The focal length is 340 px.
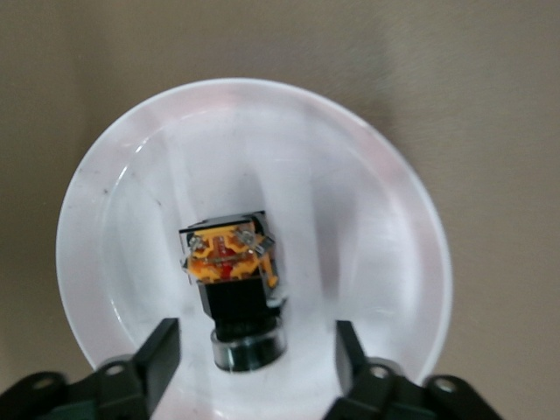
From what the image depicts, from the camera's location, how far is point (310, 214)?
0.506 ft

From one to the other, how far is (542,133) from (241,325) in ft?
0.49

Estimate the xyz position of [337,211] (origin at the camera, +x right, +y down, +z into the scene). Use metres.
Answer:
(0.025, 0.000, 0.151)

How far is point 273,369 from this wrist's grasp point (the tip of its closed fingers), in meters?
0.02

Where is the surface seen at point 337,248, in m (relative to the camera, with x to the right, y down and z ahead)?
(0.025, 0.017, 0.155)

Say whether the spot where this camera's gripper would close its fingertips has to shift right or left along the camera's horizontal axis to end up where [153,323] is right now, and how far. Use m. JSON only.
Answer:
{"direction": "left", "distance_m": 0.057}

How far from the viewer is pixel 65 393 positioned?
4.15 inches

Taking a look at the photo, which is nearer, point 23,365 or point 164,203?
point 164,203

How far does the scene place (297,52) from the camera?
0.487 feet

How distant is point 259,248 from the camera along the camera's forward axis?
142 mm

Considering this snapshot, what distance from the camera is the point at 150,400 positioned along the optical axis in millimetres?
119

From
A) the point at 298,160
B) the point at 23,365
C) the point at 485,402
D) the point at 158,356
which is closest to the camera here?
the point at 485,402

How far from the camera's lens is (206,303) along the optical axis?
5.70 inches

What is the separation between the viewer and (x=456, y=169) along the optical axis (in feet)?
0.48

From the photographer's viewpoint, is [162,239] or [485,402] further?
[162,239]

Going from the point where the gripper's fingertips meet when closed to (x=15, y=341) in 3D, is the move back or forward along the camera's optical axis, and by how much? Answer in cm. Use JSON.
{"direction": "forward", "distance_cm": 3.9}

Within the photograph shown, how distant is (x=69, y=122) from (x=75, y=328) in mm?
105

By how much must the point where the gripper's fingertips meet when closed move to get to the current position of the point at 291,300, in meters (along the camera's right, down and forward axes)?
(0.015, -0.017, 0.000)

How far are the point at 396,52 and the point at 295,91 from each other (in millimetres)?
48

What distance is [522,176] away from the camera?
0.14 metres

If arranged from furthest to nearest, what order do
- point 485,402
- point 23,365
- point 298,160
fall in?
point 23,365 → point 298,160 → point 485,402

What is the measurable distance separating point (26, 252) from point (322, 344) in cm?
17.1

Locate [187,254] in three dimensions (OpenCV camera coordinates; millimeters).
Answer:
(-40, 18, 142)

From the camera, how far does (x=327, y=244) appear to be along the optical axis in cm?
15.6

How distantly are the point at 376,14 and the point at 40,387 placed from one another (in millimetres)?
180

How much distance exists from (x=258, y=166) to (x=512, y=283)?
0.13 meters

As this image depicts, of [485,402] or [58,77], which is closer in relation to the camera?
[485,402]
